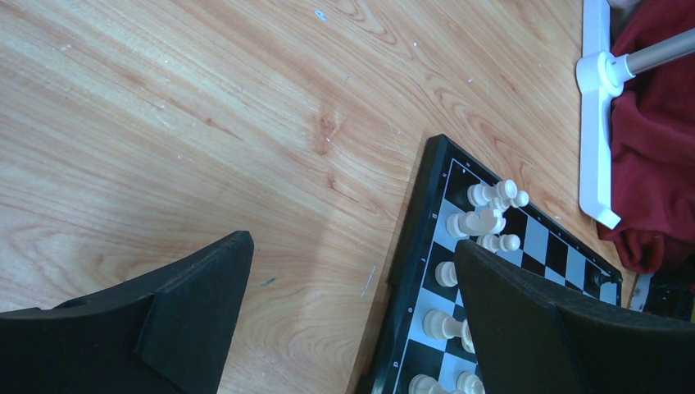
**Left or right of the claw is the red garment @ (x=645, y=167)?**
Right.

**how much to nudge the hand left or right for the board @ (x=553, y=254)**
0.173 m to the right.

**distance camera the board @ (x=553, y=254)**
0.306 m.

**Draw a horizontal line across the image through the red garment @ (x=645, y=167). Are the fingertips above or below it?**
Below.

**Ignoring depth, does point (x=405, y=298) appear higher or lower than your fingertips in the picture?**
Lower.

